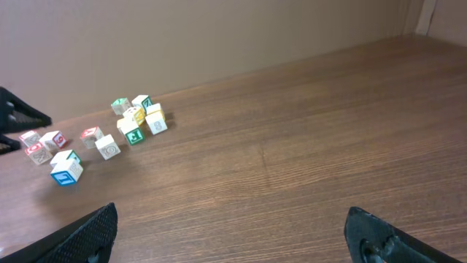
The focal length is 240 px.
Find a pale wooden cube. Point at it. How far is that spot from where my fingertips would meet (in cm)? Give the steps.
Where the fingertips would meet: pixel (230, 218), depth ~ 9.5 cm
Pale wooden cube: pixel (107, 147), depth ~ 42.4 cm
Ahead = object depth - fingertip depth = 42.4 - 9.5 = 32.9 cm
Right of the fingertips ~ -22.2 cm
Down from the fingertips ~ -0.6 cm
Total distance = sqrt(ahead**2 + right**2 + down**2) = sqrt(32.9**2 + (-22.2)**2 + (-0.6)**2) = 39.7 cm
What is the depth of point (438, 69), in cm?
44.2
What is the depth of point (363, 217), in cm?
8.3
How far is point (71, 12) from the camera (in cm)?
49.0
